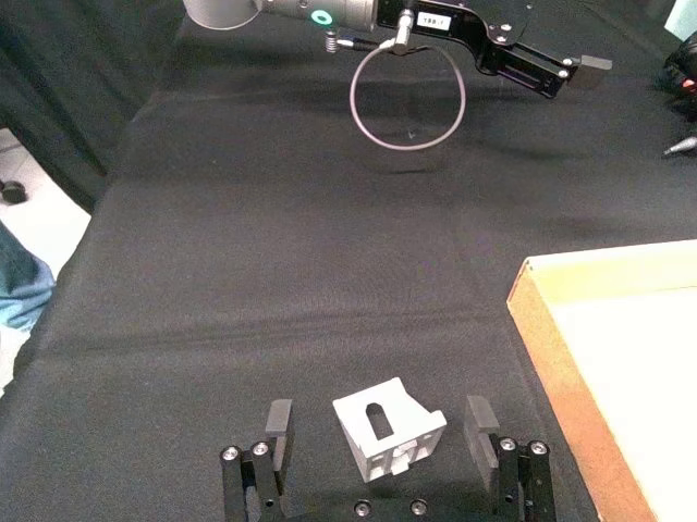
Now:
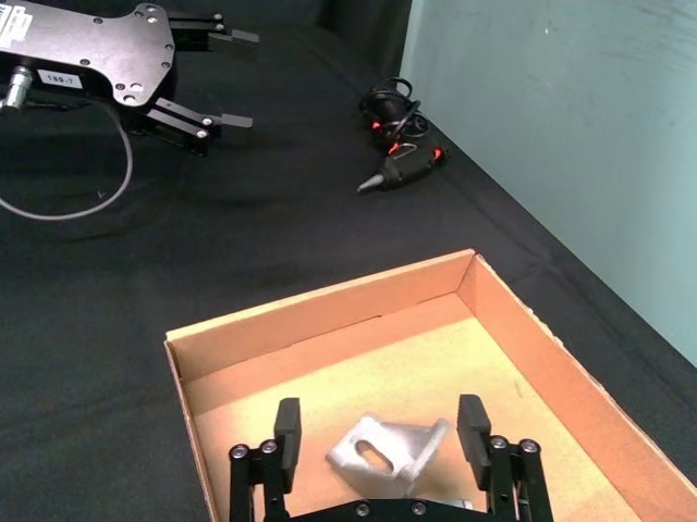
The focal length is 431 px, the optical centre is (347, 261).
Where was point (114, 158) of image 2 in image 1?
[416, 105]
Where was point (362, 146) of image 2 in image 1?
[658, 107]
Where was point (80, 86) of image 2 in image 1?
[446, 28]
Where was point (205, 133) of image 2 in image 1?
[566, 73]
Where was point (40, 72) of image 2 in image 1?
[420, 14]
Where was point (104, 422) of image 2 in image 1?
[450, 327]
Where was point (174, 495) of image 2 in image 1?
[522, 403]
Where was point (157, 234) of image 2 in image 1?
[465, 175]
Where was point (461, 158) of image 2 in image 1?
out of view
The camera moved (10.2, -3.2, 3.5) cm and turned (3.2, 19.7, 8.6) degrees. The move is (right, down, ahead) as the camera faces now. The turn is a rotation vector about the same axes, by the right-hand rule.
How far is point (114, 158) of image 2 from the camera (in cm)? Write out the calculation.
Match in image 1: (416, 105)
Lens distortion: small
Corrected for the turn = (416, 105) rotated by (-3.2, -19.7, -8.6) degrees = (244, 133)
Parallax in x = 244 - 114 = 130 px
Pixels from centre = 244 - 347 = -103 px
Depth = (focal length · move right - pixels from centre · move ahead) / parallax = (431 · 10.2 - (-103) · 3.5) / 130 = (4396.2 - (-360.5)) / 130 = 4756.7 / 130 = 36.6 cm
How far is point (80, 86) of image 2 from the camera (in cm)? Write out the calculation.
Match in image 1: (446, 28)
Lens distortion: small
Corrected for the turn = (446, 28) rotated by (-3.2, -19.7, -8.6) degrees = (263, 59)
Parallax in x = 263 - 80 = 183 px
Pixels from centre = 263 - 347 = -84 px
Depth = (focal length · move right - pixels from centre · move ahead) / parallax = (431 · 10.2 - (-84) · 3.5) / 183 = (4396.2 - (-294)) / 183 = 4690.2 / 183 = 25.6 cm
